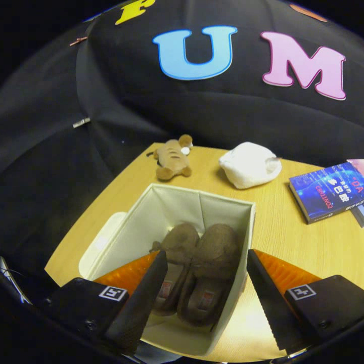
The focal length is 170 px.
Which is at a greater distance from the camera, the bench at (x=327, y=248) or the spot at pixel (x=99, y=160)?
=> spot at pixel (x=99, y=160)
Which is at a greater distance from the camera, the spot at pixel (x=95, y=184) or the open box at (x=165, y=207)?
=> spot at pixel (x=95, y=184)
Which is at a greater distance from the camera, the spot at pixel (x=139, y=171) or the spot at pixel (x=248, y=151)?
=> spot at pixel (x=139, y=171)
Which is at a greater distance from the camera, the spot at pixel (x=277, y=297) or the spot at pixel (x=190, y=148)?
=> spot at pixel (x=190, y=148)
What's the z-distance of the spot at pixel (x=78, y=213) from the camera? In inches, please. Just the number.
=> 31.1
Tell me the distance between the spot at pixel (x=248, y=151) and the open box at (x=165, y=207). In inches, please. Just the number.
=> 11.3
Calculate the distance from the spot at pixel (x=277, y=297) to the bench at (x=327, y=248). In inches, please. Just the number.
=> 14.9
